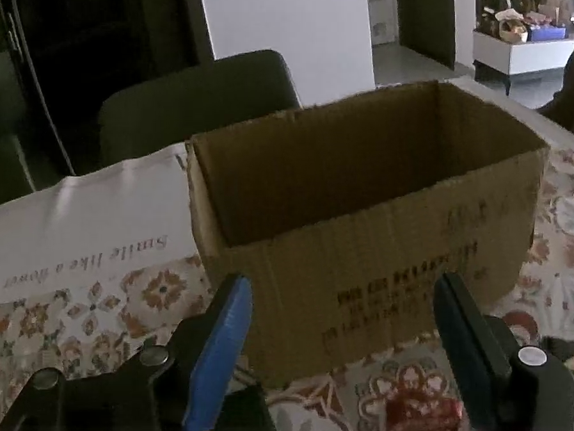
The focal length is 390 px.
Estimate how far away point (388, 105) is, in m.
0.340
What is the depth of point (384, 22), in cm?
340.8
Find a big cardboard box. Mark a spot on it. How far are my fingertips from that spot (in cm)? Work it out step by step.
Where the fingertips would meet: pixel (341, 283), depth ≈ 13.1 cm
Big cardboard box: pixel (334, 252), depth ≈ 20.9 cm
Ahead = object depth − fingertip depth = 20.9 − 13.1 = 7.8 cm
Right of the fingertips ≈ -0.4 cm
Down from the fingertips ≈ 0.4 cm
Total distance = √(ahead² + right² + down²) = √(7.8² + (-0.4)² + 0.4²) = 7.8 cm
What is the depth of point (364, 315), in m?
0.250
